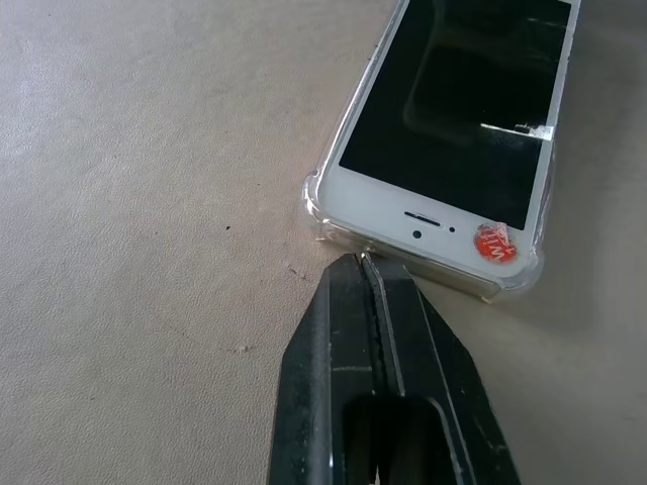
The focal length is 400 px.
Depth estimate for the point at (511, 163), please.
10.7 cm
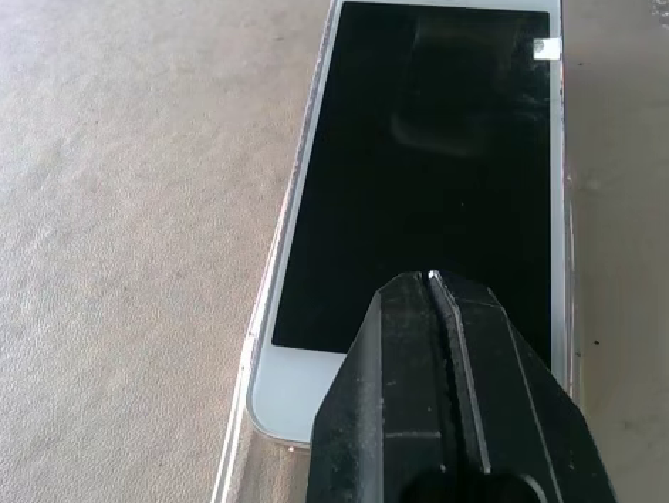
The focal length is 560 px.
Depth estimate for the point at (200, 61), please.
16.3 cm
